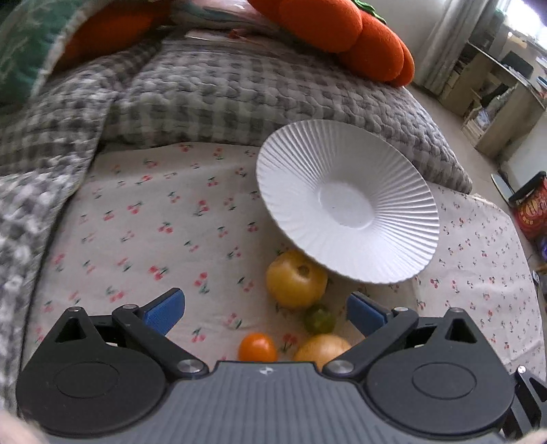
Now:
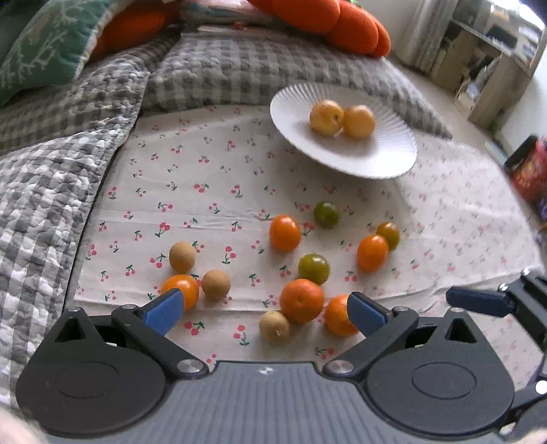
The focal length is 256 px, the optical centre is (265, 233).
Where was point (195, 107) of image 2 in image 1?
[166, 143]
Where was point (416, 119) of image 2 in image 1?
[437, 170]
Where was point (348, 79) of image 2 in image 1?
[364, 116]
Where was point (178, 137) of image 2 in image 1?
[139, 189]
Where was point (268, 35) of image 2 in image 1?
[270, 49]
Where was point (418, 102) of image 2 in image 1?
[442, 148]
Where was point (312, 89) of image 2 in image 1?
[318, 130]
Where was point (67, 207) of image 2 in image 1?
[8, 284]
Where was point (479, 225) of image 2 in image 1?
[490, 308]
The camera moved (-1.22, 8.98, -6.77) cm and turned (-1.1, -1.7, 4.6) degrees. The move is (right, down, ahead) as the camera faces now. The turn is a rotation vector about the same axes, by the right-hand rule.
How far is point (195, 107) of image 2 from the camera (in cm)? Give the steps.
Same point in image 1: (166, 143)
Lens distortion: too large to triangulate
Depth ≈ 35.3 cm
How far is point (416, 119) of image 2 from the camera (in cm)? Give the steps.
Same point in image 1: (437, 170)
Lens distortion: too large to triangulate
Depth ≈ 39.1 cm
